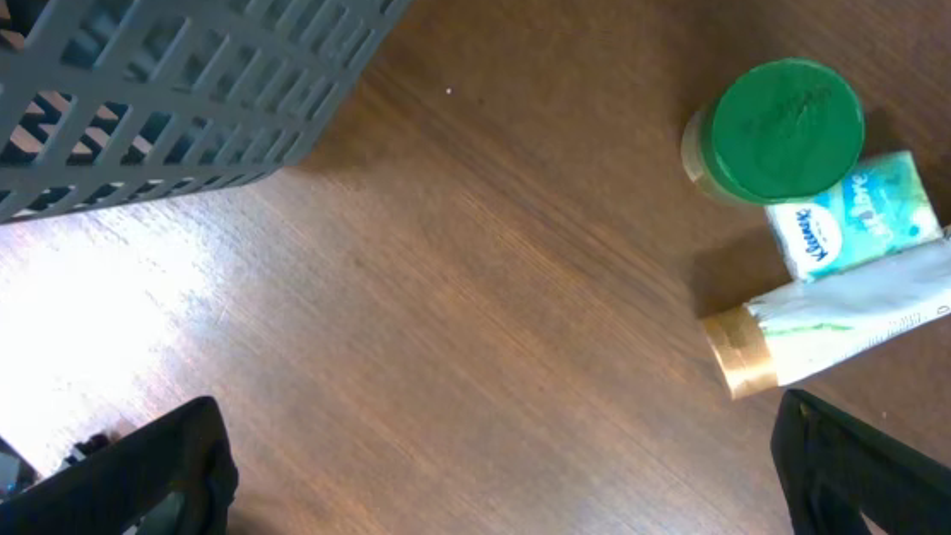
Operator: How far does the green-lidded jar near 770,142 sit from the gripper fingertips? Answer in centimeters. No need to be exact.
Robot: 21 centimeters
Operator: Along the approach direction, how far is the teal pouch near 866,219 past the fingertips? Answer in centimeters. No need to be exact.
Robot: 20 centimeters
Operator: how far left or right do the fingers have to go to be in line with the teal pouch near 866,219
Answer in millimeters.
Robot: Right 194 millimeters
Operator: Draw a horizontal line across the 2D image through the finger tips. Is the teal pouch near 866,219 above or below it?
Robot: Above
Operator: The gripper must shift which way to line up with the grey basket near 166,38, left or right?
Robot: Left
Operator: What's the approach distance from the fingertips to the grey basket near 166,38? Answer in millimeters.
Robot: 125 millimeters
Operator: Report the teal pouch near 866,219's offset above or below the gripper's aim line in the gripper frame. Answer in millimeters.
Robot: Down 54 millimeters
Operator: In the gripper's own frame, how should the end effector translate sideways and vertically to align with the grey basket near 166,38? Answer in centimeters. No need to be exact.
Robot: Left 11 centimeters, up 5 centimeters
